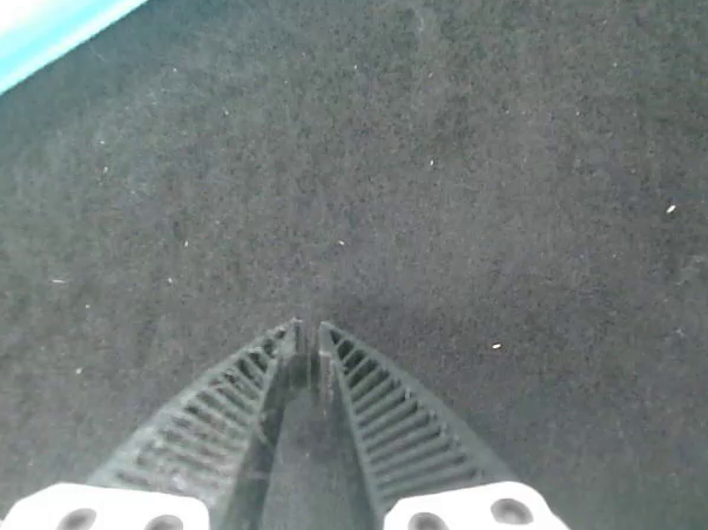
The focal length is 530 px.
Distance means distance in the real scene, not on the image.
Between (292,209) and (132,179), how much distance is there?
48 mm

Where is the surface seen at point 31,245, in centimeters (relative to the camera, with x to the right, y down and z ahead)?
(-9.5, -0.6, 15.5)

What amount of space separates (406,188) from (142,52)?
0.09 metres

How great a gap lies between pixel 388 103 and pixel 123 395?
0.11 meters

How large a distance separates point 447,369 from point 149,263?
0.09m

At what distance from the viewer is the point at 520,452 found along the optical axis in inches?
5.86

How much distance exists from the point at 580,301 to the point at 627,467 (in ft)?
0.15

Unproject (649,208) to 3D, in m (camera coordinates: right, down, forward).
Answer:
(0.084, -0.016, 0.153)

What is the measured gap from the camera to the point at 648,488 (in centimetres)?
14.8

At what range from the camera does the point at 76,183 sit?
15.6 centimetres

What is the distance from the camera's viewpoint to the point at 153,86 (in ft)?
0.52

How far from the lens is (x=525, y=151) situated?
15.5 cm

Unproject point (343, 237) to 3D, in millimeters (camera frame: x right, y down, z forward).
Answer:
(-3, -8, 154)

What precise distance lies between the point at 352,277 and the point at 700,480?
0.11 m

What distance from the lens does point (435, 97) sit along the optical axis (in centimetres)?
15.6

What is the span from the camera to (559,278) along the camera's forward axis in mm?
152

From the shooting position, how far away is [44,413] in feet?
0.50

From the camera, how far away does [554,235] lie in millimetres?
153
